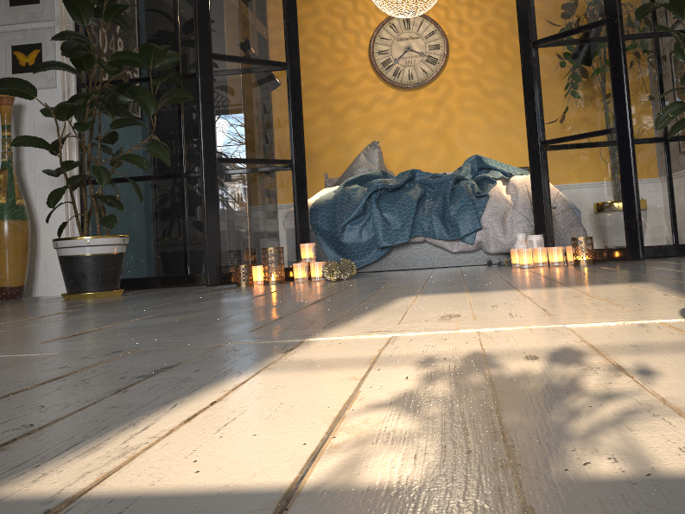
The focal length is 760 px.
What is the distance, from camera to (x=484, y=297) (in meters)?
2.15

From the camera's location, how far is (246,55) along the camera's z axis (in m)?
4.11

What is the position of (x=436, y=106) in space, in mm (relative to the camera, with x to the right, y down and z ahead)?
(856, -1365, 6836)

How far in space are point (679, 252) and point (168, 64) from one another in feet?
9.63

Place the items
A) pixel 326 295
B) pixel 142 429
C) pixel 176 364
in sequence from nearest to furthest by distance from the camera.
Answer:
pixel 142 429 → pixel 176 364 → pixel 326 295

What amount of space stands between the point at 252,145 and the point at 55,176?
1.02m

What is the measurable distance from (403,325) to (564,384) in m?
0.73

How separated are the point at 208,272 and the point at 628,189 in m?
2.13

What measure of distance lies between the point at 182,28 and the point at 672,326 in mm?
3762

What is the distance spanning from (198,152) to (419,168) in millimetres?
2902

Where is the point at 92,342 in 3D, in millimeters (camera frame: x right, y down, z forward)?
(-520, 176, 1645)

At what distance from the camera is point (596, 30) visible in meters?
3.75

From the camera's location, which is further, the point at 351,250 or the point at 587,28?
the point at 351,250

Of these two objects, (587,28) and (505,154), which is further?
(505,154)

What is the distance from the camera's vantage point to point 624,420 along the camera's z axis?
0.67m

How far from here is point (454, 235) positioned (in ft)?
14.9

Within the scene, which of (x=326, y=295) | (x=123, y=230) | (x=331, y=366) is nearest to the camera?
(x=331, y=366)

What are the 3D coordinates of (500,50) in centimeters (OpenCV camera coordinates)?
(143, -187, 674)

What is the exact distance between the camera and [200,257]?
4.42 m

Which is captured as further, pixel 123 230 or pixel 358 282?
pixel 123 230

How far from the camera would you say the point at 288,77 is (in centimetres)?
427

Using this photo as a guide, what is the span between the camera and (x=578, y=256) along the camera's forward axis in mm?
3781

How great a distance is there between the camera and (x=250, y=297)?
9.50 feet
